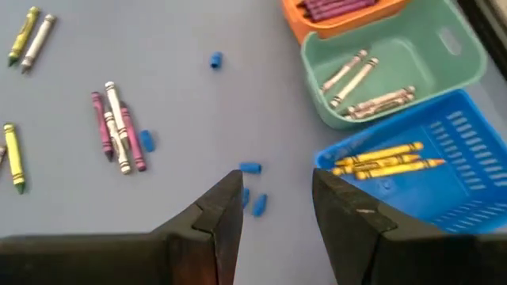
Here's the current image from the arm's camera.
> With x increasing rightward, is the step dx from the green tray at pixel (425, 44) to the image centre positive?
No.
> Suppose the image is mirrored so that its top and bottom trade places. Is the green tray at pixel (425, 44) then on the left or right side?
Right.
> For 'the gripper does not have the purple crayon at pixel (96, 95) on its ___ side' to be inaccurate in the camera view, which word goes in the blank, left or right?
Left.
